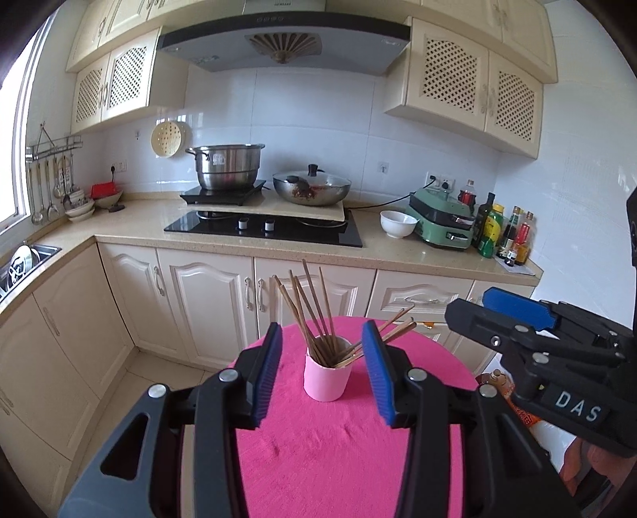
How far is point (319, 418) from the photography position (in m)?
0.374

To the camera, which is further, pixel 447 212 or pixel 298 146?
pixel 298 146

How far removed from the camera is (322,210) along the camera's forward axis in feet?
2.911

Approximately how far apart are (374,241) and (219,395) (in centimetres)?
86.0

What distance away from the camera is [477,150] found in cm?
105.5

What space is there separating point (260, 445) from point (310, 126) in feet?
4.058

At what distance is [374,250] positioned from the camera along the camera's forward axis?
0.820m

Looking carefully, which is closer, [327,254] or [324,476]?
[324,476]

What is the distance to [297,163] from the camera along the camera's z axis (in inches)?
45.65

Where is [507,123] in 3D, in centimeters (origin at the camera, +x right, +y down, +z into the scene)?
(83.0, -63.4, 70.2)

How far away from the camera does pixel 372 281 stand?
80.5 centimetres

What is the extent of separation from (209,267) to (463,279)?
3.006ft

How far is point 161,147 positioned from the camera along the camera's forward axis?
106.1 centimetres

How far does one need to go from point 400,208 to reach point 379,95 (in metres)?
0.617

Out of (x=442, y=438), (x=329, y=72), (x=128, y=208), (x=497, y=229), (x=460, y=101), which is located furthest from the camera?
(x=128, y=208)

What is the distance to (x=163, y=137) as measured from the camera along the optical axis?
103.3 cm

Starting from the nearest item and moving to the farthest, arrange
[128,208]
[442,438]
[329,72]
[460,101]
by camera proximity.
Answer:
[442,438]
[460,101]
[329,72]
[128,208]

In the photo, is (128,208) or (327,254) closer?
(327,254)

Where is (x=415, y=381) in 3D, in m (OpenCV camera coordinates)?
(0.033, 0.039, 0.074)

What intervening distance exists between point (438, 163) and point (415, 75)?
1.816 ft

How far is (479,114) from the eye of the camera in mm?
711

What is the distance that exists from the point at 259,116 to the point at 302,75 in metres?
0.305

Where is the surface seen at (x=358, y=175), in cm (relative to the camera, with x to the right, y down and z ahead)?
(19.1, -46.2, 117.8)
